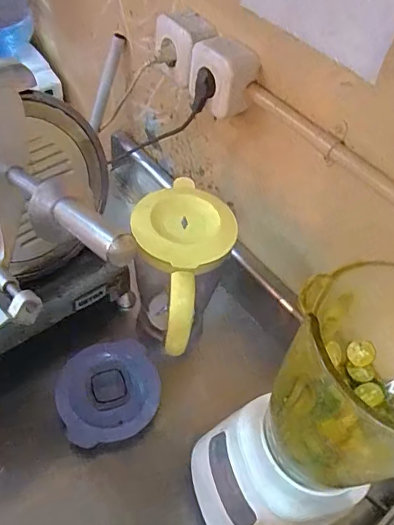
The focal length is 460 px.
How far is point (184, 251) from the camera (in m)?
0.58
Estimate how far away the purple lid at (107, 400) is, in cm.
65.7
